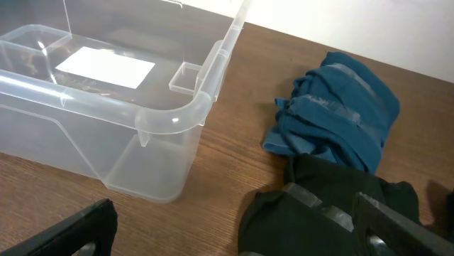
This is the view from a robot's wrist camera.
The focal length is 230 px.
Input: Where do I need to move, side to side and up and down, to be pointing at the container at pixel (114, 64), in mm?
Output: Left: 180 mm; up: 10 mm
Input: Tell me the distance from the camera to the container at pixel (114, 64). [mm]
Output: Around 370 mm
